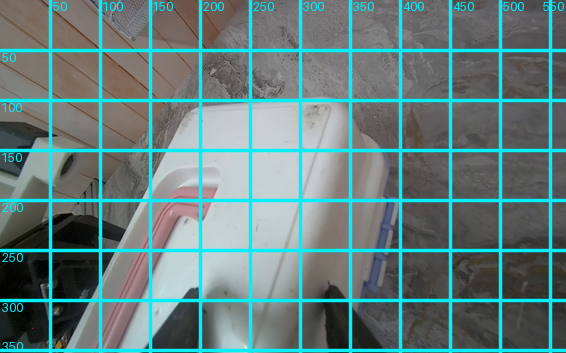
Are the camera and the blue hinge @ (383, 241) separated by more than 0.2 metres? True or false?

false

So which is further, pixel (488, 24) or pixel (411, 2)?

pixel (411, 2)

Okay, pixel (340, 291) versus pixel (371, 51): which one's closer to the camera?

pixel (340, 291)

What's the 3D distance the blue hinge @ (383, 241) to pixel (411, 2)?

0.30 metres

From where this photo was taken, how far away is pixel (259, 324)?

0.08 metres

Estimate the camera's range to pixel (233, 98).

0.38 metres

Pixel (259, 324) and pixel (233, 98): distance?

0.36 metres

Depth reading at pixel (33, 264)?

0.13 metres

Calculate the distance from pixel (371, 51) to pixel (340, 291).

0.28 metres

